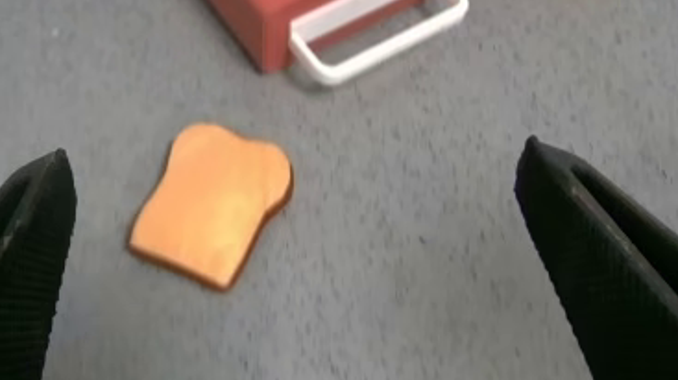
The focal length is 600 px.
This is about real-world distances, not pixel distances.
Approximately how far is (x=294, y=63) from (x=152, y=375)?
279 mm

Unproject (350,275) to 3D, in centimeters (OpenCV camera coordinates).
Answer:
(0.6, 6.2, 43.4)

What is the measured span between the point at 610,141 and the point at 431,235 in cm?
17.6

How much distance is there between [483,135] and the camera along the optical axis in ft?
1.65

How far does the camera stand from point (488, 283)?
1.463ft

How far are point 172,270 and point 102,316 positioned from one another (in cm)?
5.8

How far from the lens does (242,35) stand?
1.606 ft

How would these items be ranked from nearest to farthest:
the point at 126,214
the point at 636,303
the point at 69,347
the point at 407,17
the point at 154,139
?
the point at 636,303 → the point at 69,347 → the point at 126,214 → the point at 154,139 → the point at 407,17

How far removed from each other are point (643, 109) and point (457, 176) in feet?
0.58

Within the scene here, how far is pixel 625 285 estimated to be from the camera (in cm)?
9.3

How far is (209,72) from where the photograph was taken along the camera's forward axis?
1.631ft

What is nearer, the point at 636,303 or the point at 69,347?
the point at 636,303

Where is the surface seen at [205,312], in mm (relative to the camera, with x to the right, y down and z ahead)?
(-93, 86, 407)

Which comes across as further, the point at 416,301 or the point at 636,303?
the point at 416,301

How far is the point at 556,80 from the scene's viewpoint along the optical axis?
536 millimetres

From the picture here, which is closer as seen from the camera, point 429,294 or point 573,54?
point 429,294

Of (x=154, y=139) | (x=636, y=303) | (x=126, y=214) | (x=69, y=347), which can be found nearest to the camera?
(x=636, y=303)

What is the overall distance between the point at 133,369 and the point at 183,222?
4.14 inches

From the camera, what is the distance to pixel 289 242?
43.8cm

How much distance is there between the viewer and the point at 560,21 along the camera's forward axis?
568mm

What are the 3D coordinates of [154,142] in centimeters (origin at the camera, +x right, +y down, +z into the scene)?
(-14.8, -3.8, 46.1)

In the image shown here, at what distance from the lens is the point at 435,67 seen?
1.730ft
